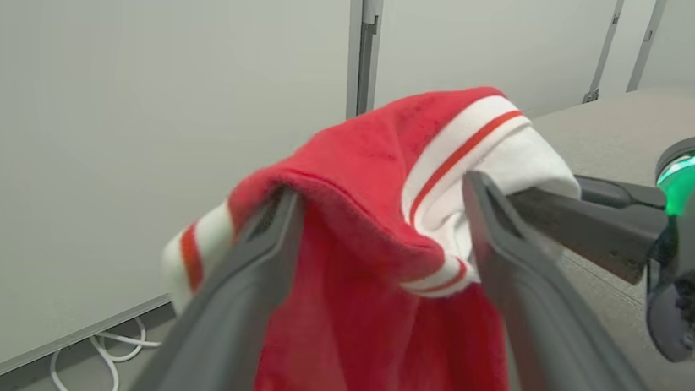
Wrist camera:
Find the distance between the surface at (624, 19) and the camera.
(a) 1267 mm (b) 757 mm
a
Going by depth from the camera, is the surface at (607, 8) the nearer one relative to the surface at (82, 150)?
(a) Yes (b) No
b
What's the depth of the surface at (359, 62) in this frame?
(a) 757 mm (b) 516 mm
a
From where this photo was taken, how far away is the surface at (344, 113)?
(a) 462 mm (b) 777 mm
b
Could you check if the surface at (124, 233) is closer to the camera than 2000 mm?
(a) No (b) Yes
b
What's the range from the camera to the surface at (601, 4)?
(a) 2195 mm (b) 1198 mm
b
